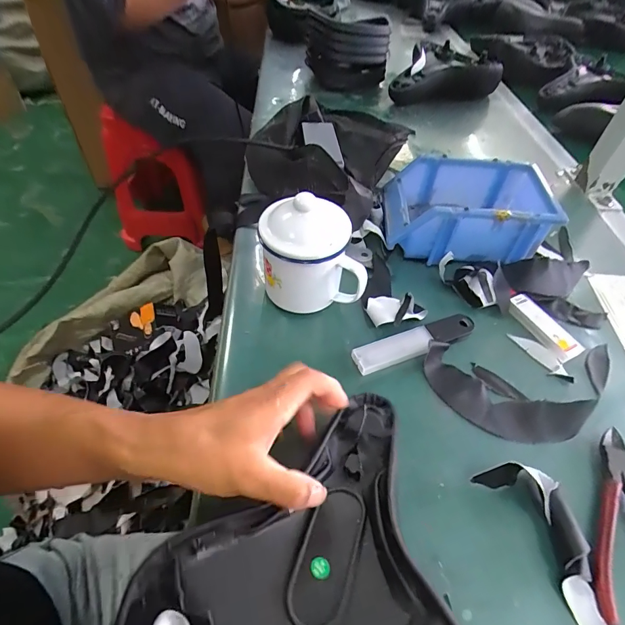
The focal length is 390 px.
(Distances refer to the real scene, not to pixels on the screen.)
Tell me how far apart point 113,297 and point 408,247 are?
0.703 m

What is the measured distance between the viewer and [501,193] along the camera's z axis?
518 mm

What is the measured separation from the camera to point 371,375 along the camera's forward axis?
0.358m

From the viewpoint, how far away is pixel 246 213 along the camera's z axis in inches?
19.96

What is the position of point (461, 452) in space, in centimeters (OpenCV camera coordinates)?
(12.1, 11.4, 31.7)

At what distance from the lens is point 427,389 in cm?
35.2

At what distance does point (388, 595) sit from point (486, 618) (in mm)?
94

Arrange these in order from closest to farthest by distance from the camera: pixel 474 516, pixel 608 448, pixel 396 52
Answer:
pixel 474 516 → pixel 608 448 → pixel 396 52

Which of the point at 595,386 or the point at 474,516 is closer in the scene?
the point at 474,516

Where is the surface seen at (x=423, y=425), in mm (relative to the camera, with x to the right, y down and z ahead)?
(94, 95, 331)

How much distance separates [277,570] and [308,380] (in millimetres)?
113

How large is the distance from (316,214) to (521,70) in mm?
877

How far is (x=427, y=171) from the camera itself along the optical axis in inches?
19.64

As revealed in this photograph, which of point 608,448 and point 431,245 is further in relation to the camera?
point 431,245

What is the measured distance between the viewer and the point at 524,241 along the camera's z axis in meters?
0.434

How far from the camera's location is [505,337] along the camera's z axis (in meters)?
0.396

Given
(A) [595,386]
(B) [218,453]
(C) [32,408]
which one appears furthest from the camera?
(A) [595,386]

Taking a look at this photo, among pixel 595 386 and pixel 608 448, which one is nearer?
pixel 608 448

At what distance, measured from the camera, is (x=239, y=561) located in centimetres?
22.0

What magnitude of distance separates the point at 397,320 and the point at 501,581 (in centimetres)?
21.7

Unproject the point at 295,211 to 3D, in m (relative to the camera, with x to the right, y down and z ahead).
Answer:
(-0.015, -0.089, 0.346)

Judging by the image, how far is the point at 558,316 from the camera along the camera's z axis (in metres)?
0.421

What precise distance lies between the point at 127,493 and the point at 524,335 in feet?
2.111
